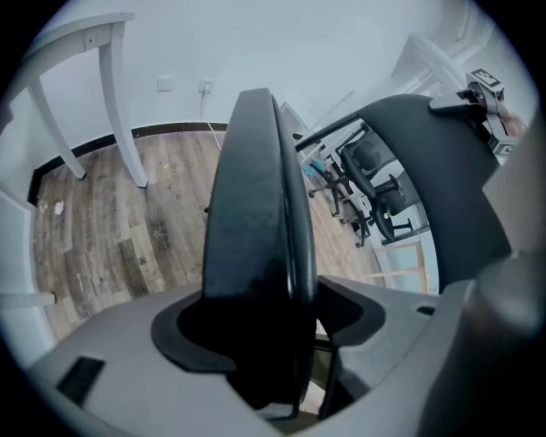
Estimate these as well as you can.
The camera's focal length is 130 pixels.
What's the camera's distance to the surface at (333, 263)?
approximately 1.120m
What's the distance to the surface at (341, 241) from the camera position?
approximately 1.312m
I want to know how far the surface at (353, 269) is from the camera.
approximately 1.272m
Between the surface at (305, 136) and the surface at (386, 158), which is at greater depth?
the surface at (386, 158)
